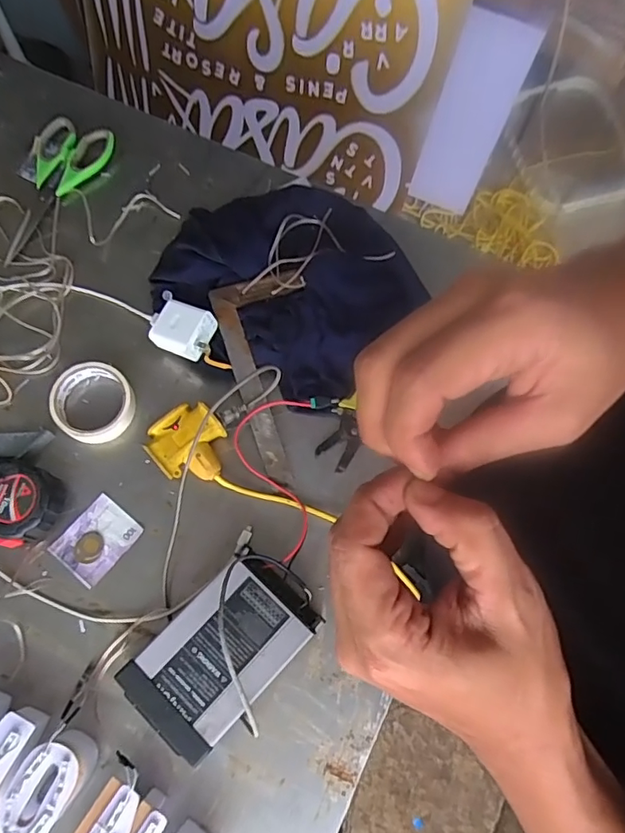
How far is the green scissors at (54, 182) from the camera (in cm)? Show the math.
Opposite edges: (116, 144), (13, 252)
True size across the line of sight ≈ 19.4 cm
Apparent size = sqrt((116 - 13)^2 + (252 - 144)^2) = 149 px
Focal length ≈ 530 px
Depth = focal length * true size / apparent size = 530 * 19.4 / 149 = 69.0 cm
